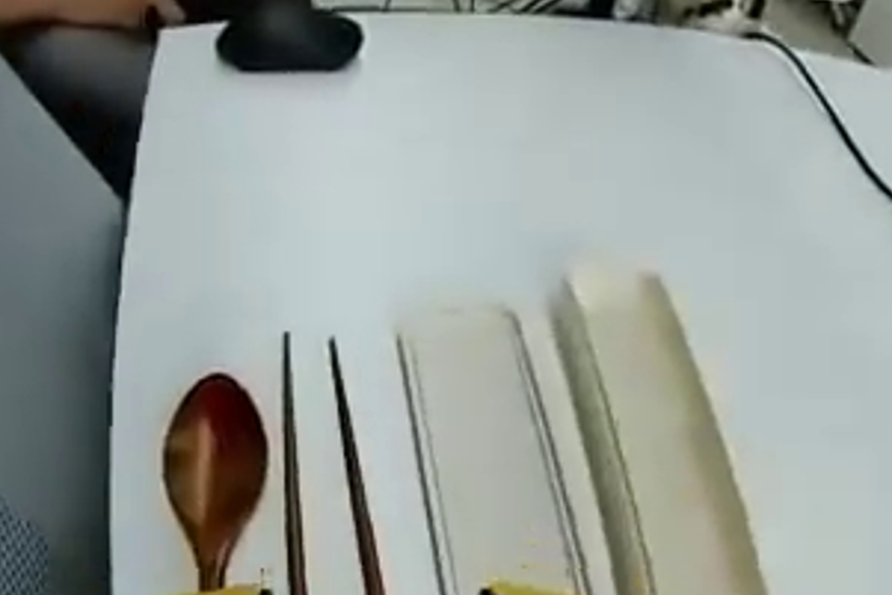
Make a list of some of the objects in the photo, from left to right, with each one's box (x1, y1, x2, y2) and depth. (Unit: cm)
brown wooden spoon: [163, 373, 270, 592]; 22.8 cm
black computer mouse: [216, 0, 365, 74]; 39.2 cm

